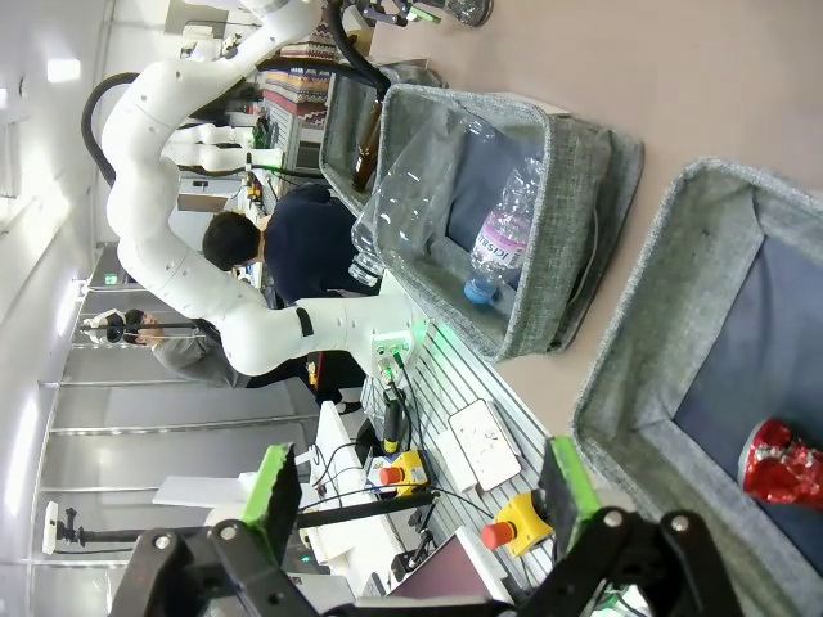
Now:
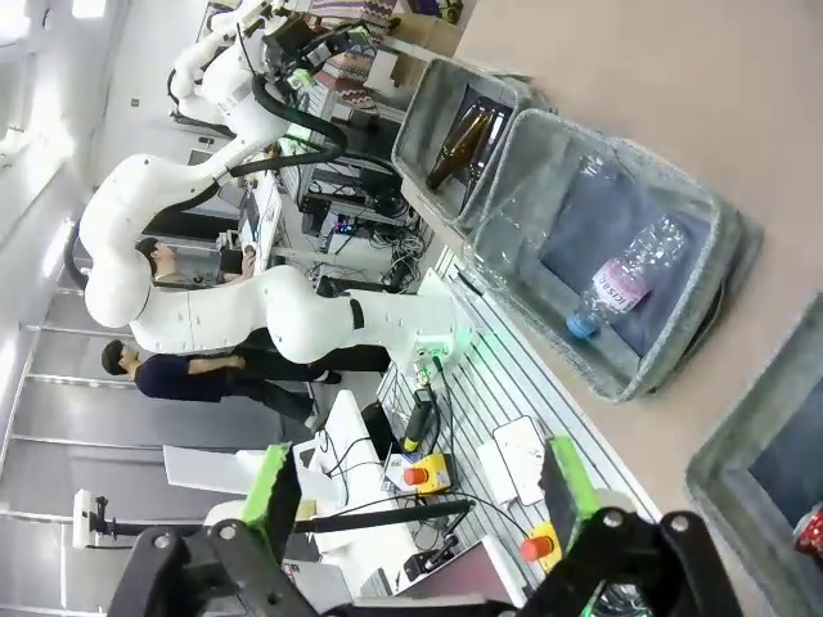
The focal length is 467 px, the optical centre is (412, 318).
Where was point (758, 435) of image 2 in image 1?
[670, 376]
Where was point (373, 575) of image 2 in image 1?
[369, 580]
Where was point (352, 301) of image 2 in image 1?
[299, 309]
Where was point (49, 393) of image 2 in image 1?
[75, 446]
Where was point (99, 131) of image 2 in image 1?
[94, 188]
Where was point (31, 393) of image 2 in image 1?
[57, 447]
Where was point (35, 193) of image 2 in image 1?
[35, 259]
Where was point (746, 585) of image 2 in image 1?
hidden
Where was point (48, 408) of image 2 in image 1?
[74, 459]
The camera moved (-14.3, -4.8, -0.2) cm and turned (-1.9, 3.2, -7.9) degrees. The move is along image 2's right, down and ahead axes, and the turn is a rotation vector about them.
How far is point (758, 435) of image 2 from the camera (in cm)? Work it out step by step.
Match in image 1: (670, 376)
Lens distortion: too large to triangulate
Depth by eye: about 33.6 cm
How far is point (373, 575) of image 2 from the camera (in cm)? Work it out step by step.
Match in image 1: (369, 580)
Lens distortion: too large to triangulate
Depth by eye: about 99.2 cm
